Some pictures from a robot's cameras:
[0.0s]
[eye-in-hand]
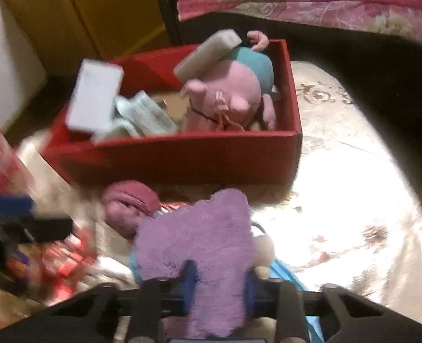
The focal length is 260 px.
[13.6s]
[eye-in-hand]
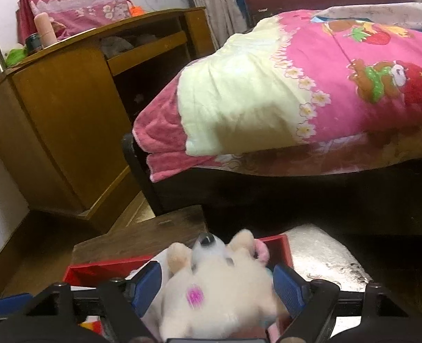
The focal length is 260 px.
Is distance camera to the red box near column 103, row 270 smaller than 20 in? yes
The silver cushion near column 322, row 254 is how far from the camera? 11.3 in
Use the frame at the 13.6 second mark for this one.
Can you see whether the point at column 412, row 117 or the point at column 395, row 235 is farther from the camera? the point at column 395, row 235
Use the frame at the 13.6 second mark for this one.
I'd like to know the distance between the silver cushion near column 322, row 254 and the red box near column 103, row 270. 10.7 in
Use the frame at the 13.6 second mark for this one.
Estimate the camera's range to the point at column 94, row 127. 29.9 in
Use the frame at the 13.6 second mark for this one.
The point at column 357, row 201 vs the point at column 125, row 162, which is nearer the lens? the point at column 357, row 201
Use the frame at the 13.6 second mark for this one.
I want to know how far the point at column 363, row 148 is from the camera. 11.7 in
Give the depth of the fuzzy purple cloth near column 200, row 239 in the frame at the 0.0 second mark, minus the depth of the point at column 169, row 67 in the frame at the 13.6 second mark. -47.6 in
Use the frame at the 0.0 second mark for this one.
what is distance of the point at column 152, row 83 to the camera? 14.7 in
